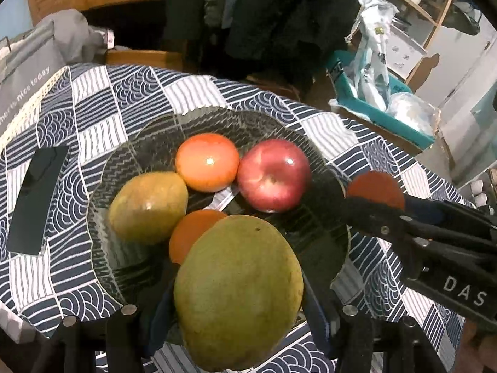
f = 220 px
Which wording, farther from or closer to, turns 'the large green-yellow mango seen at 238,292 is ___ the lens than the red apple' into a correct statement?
closer to
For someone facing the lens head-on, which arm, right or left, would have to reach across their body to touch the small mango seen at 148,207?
left
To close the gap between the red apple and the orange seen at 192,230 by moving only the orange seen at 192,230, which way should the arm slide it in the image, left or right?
right
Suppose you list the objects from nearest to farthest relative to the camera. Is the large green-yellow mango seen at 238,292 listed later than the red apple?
no
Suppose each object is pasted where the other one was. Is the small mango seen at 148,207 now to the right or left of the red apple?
right
